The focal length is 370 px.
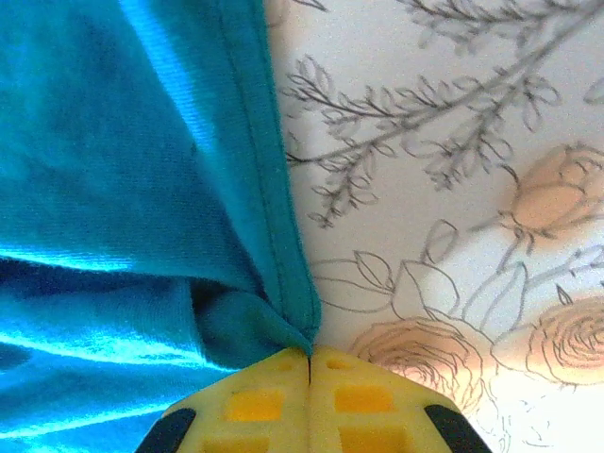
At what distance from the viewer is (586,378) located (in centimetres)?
9.0

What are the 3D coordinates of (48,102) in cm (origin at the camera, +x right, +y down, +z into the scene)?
(-5.3, -2.6, 7.6)

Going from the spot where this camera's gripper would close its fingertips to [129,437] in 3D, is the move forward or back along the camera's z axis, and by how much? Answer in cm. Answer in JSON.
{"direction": "forward", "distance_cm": 2.6}

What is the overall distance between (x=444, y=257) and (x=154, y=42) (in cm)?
7.3

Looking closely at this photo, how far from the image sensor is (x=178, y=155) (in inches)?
3.03

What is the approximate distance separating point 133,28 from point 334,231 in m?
0.057

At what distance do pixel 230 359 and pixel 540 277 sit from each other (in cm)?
7.3

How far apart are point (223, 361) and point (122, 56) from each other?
0.229 ft

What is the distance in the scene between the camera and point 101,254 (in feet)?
0.260

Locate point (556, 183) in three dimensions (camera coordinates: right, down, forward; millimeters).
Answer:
(50, -8, 73)

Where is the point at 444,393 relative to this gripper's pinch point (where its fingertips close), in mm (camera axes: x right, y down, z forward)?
(36, 9, 4)

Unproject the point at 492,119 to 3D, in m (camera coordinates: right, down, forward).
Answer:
(0.036, -0.020, 0.070)

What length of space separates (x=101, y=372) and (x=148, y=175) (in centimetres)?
6.6

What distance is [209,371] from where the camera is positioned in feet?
0.313

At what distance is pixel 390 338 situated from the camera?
0.305 feet

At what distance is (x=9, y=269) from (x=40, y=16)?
2.32 inches

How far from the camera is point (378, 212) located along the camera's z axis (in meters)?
0.080

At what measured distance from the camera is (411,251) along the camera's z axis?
3.26 inches

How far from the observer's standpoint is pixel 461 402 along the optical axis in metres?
0.098

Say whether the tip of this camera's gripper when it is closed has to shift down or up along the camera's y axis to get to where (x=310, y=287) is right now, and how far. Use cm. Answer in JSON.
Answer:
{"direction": "up", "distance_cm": 2.1}

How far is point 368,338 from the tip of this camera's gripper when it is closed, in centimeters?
1.7

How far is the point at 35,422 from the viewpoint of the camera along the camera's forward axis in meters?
0.112
